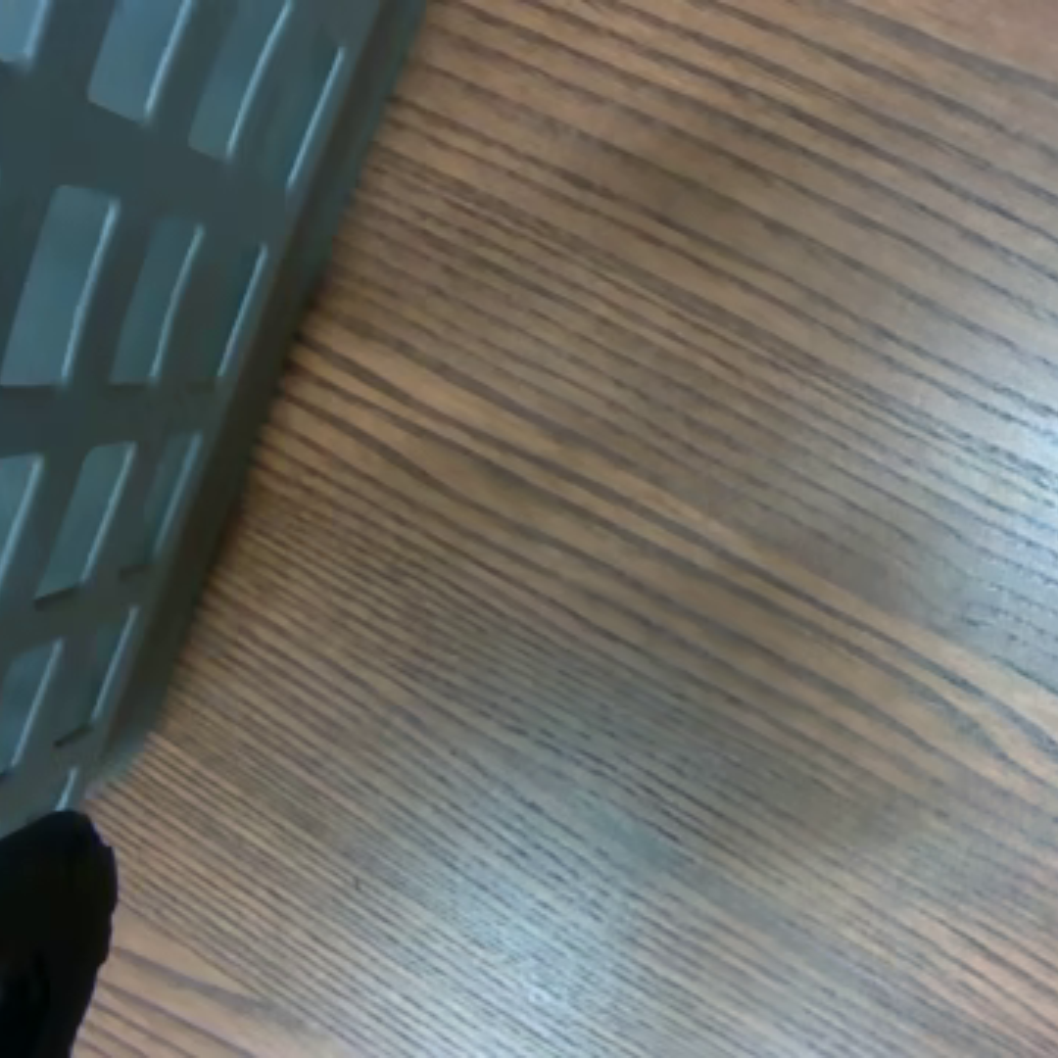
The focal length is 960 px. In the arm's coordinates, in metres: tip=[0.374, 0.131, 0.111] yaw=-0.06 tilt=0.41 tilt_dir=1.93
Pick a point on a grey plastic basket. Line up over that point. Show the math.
Grey plastic basket: pixel (10, 189)
Where the gripper would land: (708, 643)
Gap right in the image ~ -0.072 m
Gap up in the image ~ 0.071 m
Image right, in the arm's axes = (cos(yaw), sin(yaw)) = (cos(-0.06), sin(-0.06)) = (0.998, -0.060)
Image up, in the arm's axes = (-sin(yaw), cos(yaw)) = (0.060, 0.998)
Move = gap right * image right + gap up * image up = -0.072 * (0.998, -0.060) + 0.071 * (0.060, 0.998) = (-0.068, 0.075) m
New position = tip + move = (0.374, 0.131) + (-0.068, 0.075) = (0.306, 0.206) m
Distance to move = sqrt((-0.068)**2 + 0.075**2) = 0.101 m
Already lined up (within 0.02 m)? 0.101 >= 0.02, so no
